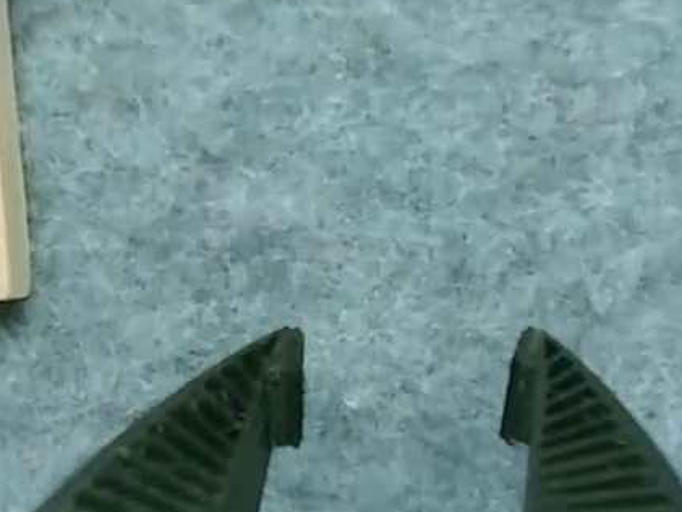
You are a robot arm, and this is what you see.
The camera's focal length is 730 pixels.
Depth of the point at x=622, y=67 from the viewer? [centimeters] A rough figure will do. Maybe 13 centimeters.
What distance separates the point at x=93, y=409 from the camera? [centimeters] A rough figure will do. 14 centimeters or so.
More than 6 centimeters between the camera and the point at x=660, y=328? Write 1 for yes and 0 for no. 1
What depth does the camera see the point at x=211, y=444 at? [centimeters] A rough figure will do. Depth: 10 centimeters.
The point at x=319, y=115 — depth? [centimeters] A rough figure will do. That's 14 centimeters.
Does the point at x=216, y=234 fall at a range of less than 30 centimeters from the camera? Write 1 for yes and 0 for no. 1
